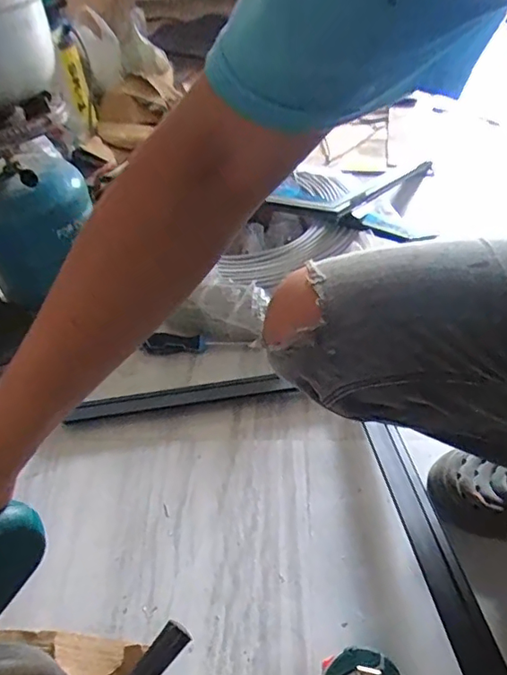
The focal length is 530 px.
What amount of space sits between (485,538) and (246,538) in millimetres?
288

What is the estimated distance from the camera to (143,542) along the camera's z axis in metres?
0.638

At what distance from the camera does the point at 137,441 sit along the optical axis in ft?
2.427

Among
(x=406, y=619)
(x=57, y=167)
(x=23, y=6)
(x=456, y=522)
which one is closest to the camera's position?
(x=406, y=619)

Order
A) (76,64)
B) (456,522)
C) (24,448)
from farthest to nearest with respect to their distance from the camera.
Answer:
(76,64) → (456,522) → (24,448)

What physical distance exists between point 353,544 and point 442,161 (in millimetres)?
961

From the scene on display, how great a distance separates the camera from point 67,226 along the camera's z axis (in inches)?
34.82

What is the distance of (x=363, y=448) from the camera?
2.316 ft

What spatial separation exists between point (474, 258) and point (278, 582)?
1.342ft

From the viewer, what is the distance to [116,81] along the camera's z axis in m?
1.620

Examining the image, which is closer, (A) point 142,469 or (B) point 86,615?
(B) point 86,615

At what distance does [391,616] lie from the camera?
0.553 meters

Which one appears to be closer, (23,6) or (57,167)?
(23,6)

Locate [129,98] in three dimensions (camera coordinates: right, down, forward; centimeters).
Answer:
(-35.9, -67.1, 162.1)

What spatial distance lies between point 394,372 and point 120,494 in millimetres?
428

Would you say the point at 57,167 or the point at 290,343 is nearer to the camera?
the point at 290,343

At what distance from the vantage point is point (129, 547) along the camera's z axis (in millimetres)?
635

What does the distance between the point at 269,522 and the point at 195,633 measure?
0.162 meters

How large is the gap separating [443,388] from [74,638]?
463 mm

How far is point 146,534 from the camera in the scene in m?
0.646

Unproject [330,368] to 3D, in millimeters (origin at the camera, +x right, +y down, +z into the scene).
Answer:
(68, 30, 467)

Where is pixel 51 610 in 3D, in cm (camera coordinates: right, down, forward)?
(-23.3, 31.5, 56.0)

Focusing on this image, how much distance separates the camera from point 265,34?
0.925 feet
